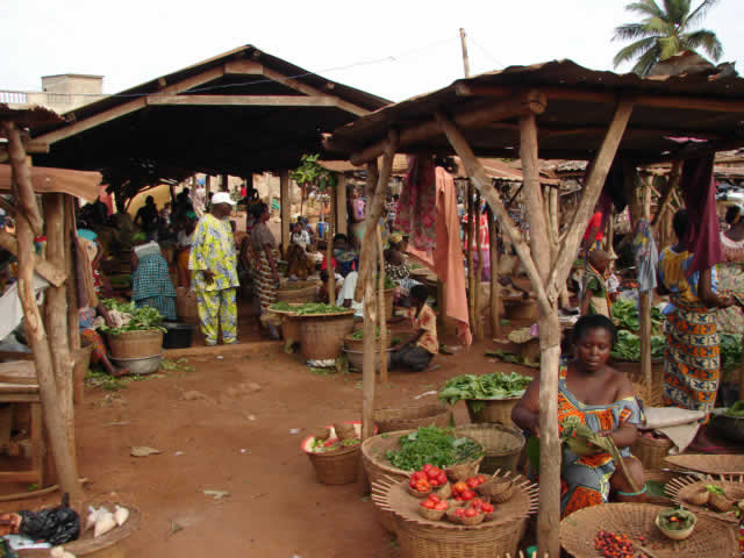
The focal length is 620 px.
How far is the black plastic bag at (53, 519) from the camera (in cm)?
324.0
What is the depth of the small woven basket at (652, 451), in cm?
442.6
